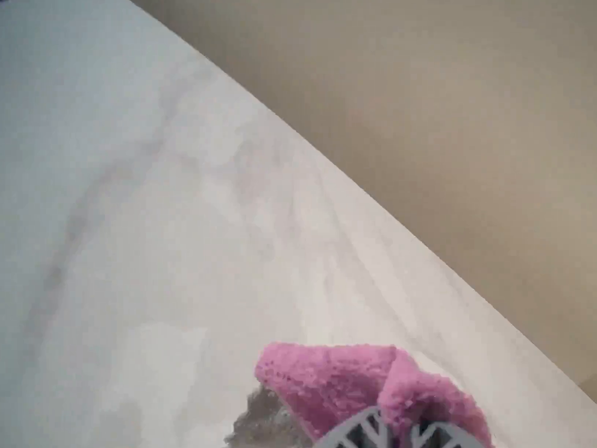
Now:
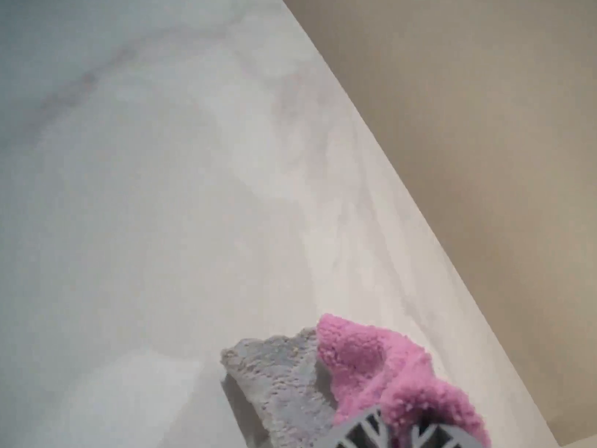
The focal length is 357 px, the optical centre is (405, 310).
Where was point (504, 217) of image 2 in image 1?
[487, 202]
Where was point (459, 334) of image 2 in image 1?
[469, 342]
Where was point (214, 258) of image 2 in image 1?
[224, 393]
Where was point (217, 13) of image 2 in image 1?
[149, 118]
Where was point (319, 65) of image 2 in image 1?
[265, 118]
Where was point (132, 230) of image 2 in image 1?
[149, 406]
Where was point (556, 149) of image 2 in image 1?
[519, 123]
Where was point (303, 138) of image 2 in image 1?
[269, 215]
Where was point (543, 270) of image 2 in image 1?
[539, 242]
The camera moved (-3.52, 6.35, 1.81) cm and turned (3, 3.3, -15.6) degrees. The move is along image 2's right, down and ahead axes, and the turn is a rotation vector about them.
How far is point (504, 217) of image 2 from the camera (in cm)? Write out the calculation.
Same point in image 1: (487, 202)
Lens distortion: small
Corrected for the turn = (487, 202) rotated by (-3, -3.3, 15.6) degrees = (488, 246)
Parallax in y = 246 − 217 = 29 px
Pixels from centre = 246 − 310 = -64 px
Depth = (focal length × move down − pixels from centre × move ahead) ÷ parallax = (357 × 6.35 − (-64) × 1.81) ÷ 29 = (2266.95 − (-115.84)) ÷ 29 = 2382.79 ÷ 29 = 82.2 cm
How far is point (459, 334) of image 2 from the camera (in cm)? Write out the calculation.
Same point in image 1: (469, 342)
Lens distortion: small
Corrected for the turn = (469, 342) rotated by (-3, -3.3, 15.6) degrees = (435, 374)
Parallax in y = 374 − 334 = 40 px
Pixels from centre = 374 − 310 = 64 px
Depth = (focal length × move down − pixels from centre × move ahead) ÷ parallax = (357 × 6.35 − 64 × 1.81) ÷ 40 = (2266.95 − 115.84) ÷ 40 = 2151.11 ÷ 40 = 53.8 cm
